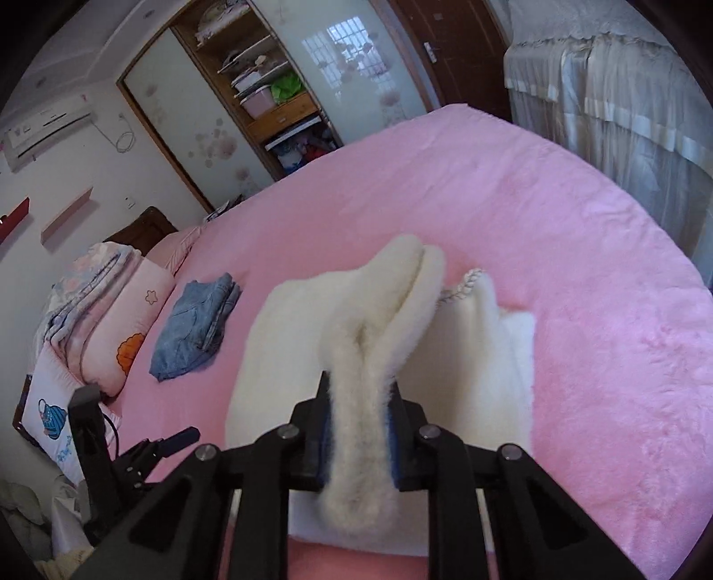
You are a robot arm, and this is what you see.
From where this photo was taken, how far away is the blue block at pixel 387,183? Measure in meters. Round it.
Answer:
no blue block in view
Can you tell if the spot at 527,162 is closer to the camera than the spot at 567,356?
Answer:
no
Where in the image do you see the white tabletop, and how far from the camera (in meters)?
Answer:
no white tabletop visible
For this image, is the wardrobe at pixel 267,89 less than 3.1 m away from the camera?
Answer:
yes
